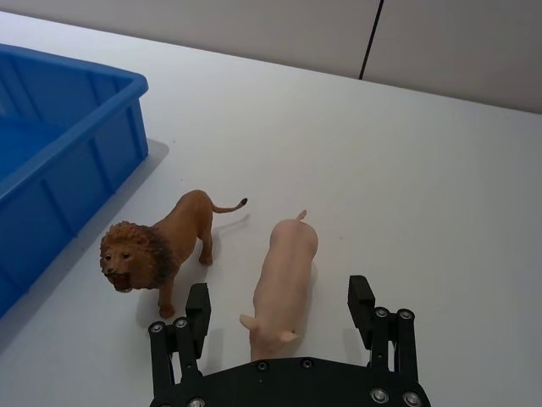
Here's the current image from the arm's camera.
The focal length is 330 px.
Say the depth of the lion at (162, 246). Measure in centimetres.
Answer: Around 16.9 cm.
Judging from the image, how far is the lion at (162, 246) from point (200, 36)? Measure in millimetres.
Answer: Roughly 416 mm in a straight line.
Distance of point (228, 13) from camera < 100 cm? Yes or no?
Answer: yes
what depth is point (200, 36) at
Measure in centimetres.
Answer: About 48.4 cm.
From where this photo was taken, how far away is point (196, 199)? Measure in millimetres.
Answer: The depth is 209 mm.
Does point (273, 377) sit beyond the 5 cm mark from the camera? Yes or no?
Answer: yes
